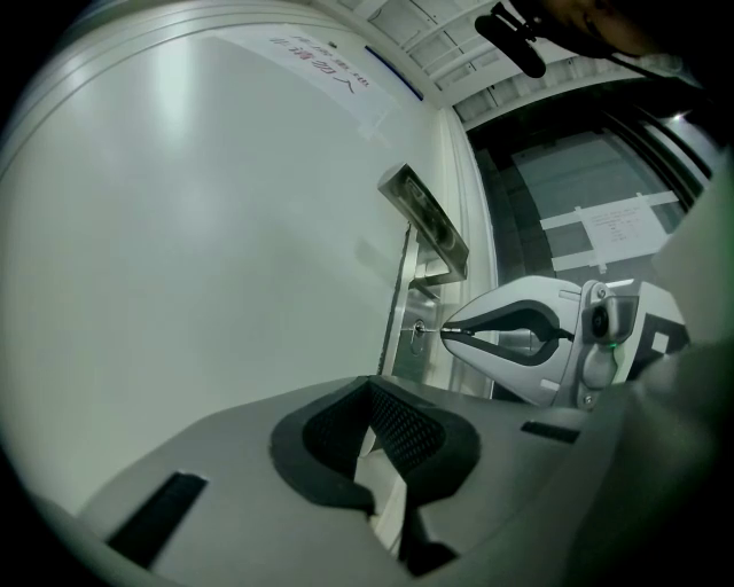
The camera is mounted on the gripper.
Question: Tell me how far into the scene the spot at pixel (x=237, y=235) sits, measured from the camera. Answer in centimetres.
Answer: 9.2 cm.

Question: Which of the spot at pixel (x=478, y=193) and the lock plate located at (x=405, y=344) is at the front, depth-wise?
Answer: The lock plate located at (x=405, y=344).

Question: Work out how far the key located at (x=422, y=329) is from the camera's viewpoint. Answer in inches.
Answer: 7.2 in.

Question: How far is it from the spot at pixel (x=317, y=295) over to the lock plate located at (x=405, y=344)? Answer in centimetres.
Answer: 9.8 cm.

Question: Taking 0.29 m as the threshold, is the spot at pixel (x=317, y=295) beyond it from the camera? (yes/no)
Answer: No.

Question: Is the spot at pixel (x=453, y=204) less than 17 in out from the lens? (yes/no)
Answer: Yes.

